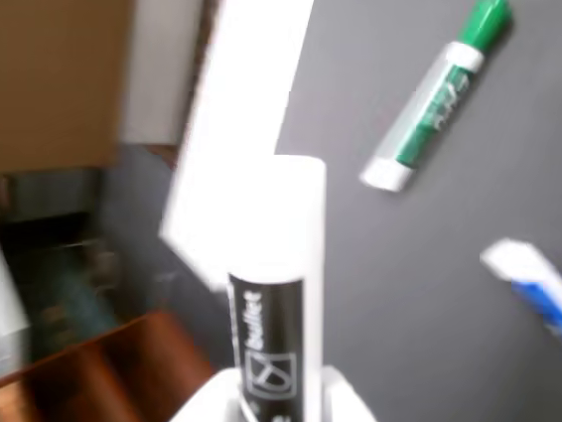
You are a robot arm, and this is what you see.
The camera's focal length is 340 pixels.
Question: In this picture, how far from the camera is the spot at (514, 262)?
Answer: 0.185 m

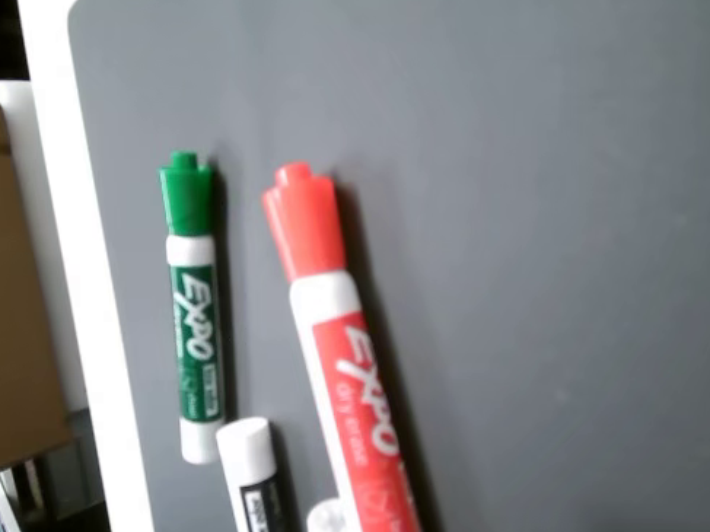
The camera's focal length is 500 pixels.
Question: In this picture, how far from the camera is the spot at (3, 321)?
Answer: 0.537 m

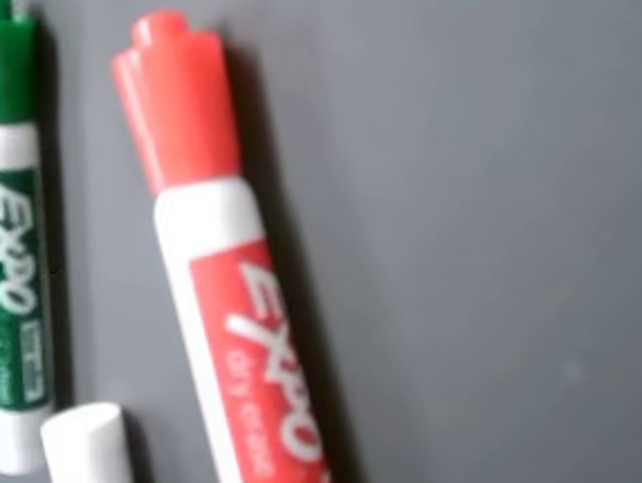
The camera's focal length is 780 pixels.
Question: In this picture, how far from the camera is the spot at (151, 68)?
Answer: 0.117 m

